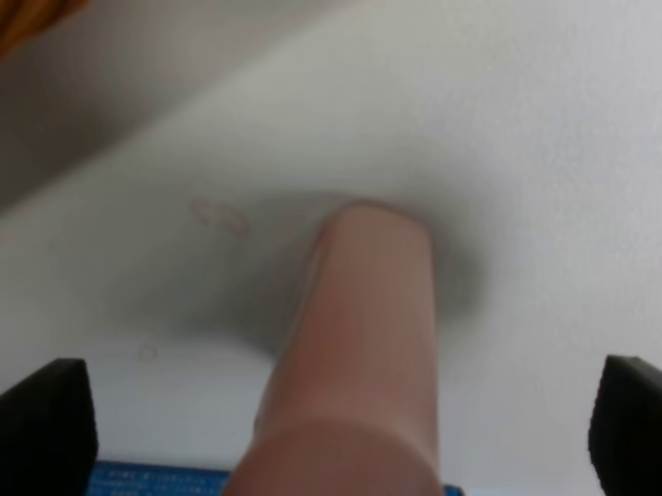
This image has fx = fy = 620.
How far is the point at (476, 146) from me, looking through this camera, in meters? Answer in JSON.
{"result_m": 0.148}
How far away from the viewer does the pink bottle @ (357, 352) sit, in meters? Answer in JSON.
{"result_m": 0.100}
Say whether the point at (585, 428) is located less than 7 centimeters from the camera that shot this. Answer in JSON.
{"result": false}
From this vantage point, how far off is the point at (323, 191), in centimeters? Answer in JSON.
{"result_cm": 15.7}
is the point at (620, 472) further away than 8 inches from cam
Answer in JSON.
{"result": false}
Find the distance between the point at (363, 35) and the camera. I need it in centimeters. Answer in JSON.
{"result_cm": 14.2}
